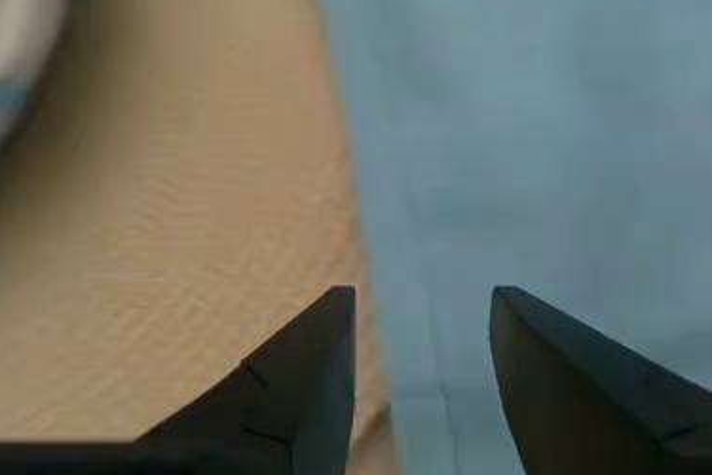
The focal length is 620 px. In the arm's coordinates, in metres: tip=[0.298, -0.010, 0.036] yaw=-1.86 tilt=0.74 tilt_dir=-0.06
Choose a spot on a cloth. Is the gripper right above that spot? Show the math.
Cloth: at (650, 50)
Spot straight below the gripper: (441, 338)
Error right in the picture ≈ 0.058 m
Error up in the picture ≈ 0.074 m
Picture right, in the arm's axes = (cos(yaw), sin(yaw)) = (cos(-1.86), sin(-1.86)) = (-0.285, -0.958)
Picture up, in the arm's axes = (-sin(yaw), cos(yaw)) = (0.958, -0.285)
Move = error right × picture right + error up × picture up = 0.058 × (-0.285, -0.958) + 0.074 × (0.958, -0.285) = (0.054, -0.077) m
Goal = tip + move = (0.298, -0.010) + (0.054, -0.077) = (0.352, -0.087) m
Length of the move = √(0.054² + (-0.077)²) = 0.094 m
Lined up (within 0.02 m)? 0.094 ≥ 0.02, so no
